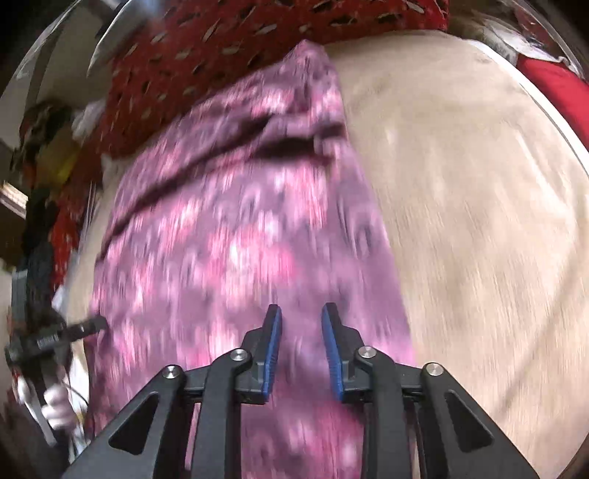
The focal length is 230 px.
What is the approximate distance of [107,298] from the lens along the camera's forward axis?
0.20m

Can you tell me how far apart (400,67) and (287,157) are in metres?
0.17

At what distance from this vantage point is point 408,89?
14.3 cm

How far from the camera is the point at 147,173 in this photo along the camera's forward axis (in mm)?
249

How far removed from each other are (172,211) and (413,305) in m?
0.22

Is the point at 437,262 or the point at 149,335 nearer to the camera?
the point at 437,262

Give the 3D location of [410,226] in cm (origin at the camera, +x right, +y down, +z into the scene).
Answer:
(6.0, -1.3, 11.0)

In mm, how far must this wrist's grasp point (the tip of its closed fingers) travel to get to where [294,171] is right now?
91

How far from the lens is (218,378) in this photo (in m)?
0.06

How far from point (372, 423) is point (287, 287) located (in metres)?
0.08

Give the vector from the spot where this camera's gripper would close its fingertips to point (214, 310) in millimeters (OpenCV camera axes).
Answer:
(-53, 1, 3)

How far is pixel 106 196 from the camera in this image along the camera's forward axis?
0.45m

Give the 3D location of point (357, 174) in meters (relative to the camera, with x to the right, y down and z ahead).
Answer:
(0.035, -0.044, 0.124)

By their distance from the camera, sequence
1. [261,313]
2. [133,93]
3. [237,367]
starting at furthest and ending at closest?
[133,93] > [261,313] > [237,367]

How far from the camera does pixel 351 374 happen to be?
6.8 centimetres

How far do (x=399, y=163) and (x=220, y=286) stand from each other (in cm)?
13.7

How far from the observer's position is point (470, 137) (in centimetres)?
10.2

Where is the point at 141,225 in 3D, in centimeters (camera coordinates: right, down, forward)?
(-18.0, -2.9, 21.7)

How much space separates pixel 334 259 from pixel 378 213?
0.03 meters

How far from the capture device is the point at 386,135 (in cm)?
13.6

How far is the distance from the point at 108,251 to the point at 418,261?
36.5cm

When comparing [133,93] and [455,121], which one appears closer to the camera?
[455,121]

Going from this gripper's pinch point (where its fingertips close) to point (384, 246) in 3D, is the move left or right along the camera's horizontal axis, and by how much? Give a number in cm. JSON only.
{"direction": "right", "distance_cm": 4.1}

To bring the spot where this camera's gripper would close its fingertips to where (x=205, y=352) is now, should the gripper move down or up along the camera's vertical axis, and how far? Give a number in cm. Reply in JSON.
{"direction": "down", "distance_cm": 2.8}

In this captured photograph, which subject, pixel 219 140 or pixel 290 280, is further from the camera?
pixel 219 140

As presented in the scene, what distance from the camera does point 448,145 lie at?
4.30 inches

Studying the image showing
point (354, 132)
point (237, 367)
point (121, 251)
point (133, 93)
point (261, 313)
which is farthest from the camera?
point (133, 93)
